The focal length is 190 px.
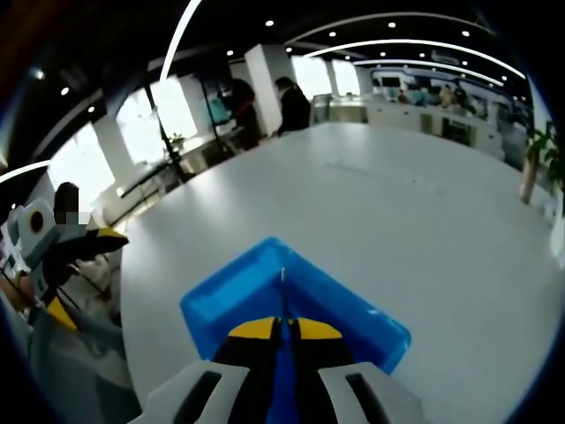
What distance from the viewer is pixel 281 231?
29.4cm

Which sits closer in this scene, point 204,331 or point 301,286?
point 204,331

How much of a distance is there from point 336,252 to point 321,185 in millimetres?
187

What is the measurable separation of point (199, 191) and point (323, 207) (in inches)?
15.89

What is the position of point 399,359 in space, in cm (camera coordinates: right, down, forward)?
(7.3, 8.5, 8.0)

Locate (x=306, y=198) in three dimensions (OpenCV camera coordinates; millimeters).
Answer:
(42, -54, 357)

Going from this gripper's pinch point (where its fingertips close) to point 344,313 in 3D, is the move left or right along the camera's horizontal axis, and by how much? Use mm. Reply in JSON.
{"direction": "right", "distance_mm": 48}

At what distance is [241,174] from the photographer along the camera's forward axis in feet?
1.812

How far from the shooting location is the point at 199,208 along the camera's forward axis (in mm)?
437

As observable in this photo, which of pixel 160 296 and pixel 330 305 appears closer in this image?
pixel 330 305

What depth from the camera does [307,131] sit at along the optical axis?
34.80 inches

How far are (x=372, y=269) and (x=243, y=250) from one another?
186mm

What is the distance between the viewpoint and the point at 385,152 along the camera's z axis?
47.7 centimetres

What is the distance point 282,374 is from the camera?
13.1cm

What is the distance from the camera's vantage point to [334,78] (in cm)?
406.9

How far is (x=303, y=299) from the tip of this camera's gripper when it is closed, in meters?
0.066

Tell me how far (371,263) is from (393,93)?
5.433 m

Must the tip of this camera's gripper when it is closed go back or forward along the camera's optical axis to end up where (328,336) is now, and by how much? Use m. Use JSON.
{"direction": "back", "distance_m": 0.045}

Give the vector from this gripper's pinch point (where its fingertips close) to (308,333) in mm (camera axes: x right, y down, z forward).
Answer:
(8, -7, -41)

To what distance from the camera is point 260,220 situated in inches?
13.10

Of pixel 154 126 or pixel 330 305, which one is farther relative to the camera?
pixel 154 126

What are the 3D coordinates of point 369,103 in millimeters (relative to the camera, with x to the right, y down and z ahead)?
(1191, -1724, 2025)

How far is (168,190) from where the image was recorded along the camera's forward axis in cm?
190.1

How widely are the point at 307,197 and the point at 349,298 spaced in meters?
0.254

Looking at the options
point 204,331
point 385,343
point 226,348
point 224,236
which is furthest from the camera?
point 224,236

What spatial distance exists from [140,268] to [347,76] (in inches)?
257.34

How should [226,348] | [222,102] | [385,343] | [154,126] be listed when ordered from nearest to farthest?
[226,348]
[385,343]
[154,126]
[222,102]
